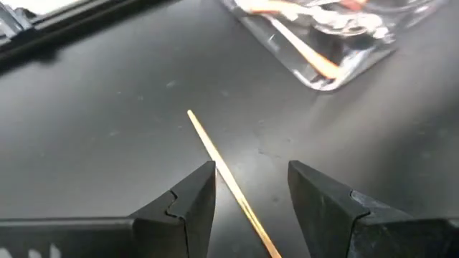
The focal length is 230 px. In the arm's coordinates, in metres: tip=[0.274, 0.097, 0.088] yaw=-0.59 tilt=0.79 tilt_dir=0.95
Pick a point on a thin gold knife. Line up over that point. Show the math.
Thin gold knife: pixel (222, 172)
Spot straight below the gripper: (241, 201)
Offset right in the image ≈ -0.016 m
Offset up in the image ≈ 0.024 m
Image right, in the arm's axes = (cos(yaw), sin(yaw)) = (cos(-0.59), sin(-0.59)) = (0.831, -0.556)
Image up, in the arm's axes = (-sin(yaw), cos(yaw)) = (0.556, 0.831)
Move = offset right * image right + offset up * image up = -0.016 * (0.831, -0.556) + 0.024 * (0.556, 0.831) = (0.000, 0.029) m
Target = tip + move = (0.274, 0.097) + (0.000, 0.029) = (0.274, 0.126) m
Distance to move = sqrt(0.000^2 + 0.029^2) = 0.029 m
Lined up already (within 0.02 m)? 0.029 >= 0.02, so no
